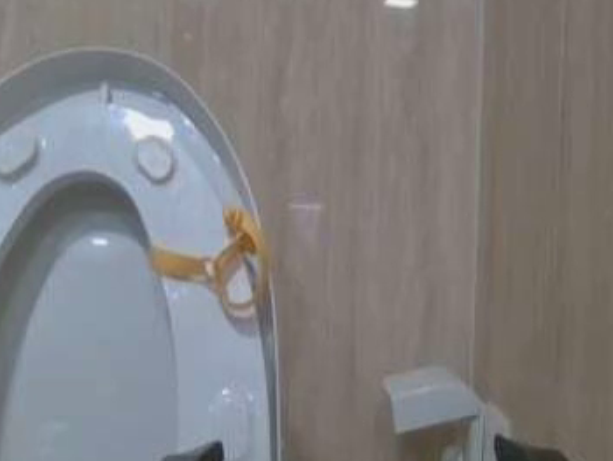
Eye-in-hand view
The spot at pixel (116, 148) appears at a camera distance of 568 mm.
Relative to the camera, the spot at pixel (279, 141) is deeper than the spot at pixel (184, 265) by 333 mm.
Between the spot at pixel (254, 300) and the spot at pixel (545, 246), the one more in the foreground is the spot at pixel (254, 300).
The distance from the camera to the spot at pixel (473, 128) is 859 mm.
